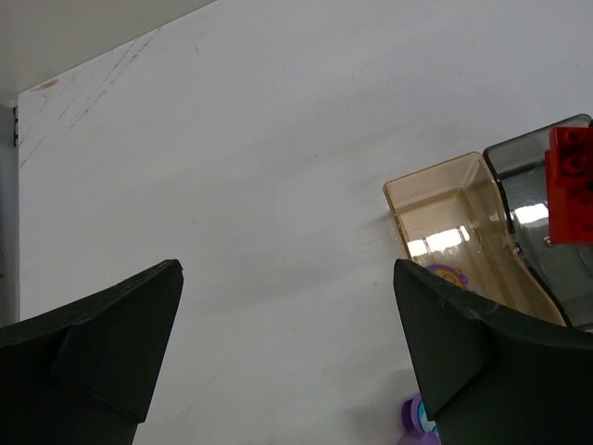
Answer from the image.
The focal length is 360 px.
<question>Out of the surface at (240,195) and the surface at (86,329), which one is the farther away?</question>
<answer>The surface at (240,195).</answer>
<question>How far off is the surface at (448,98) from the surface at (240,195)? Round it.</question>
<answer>9 in.</answer>
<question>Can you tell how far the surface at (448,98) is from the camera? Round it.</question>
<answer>14 in.</answer>
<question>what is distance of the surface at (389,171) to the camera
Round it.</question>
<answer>14 in.</answer>
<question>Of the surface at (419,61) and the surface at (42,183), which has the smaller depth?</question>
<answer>The surface at (419,61).</answer>
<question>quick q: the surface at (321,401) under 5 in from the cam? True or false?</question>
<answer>False.</answer>
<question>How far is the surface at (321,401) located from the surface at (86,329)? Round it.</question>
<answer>11 in.</answer>
